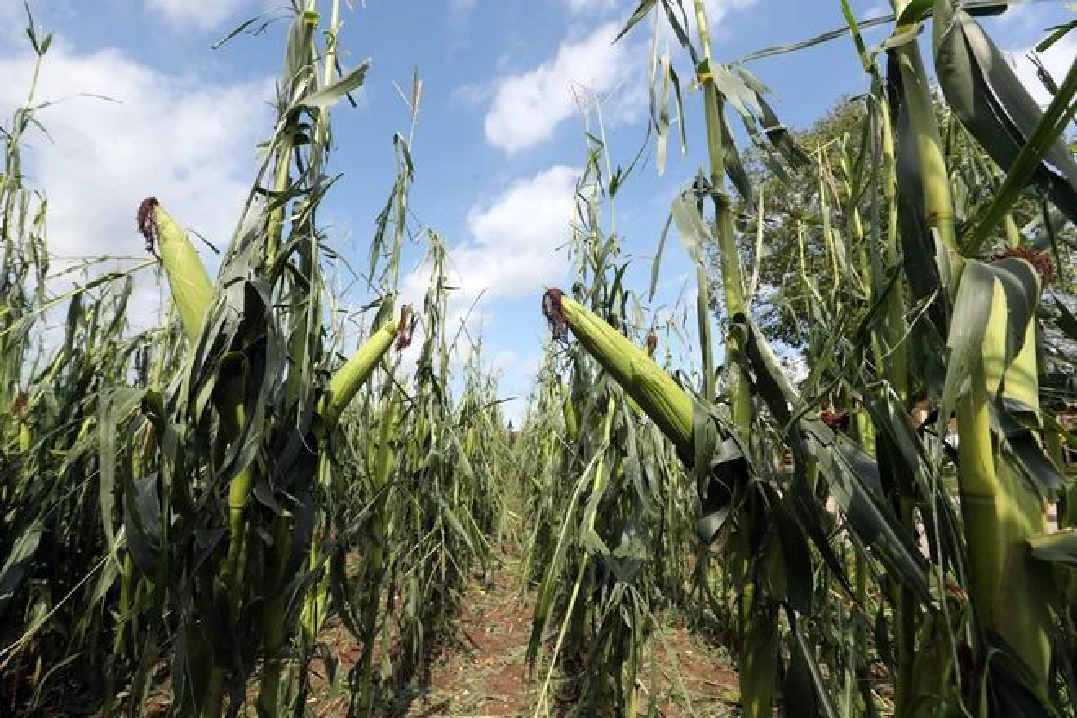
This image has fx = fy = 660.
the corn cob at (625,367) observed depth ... 0.66 m
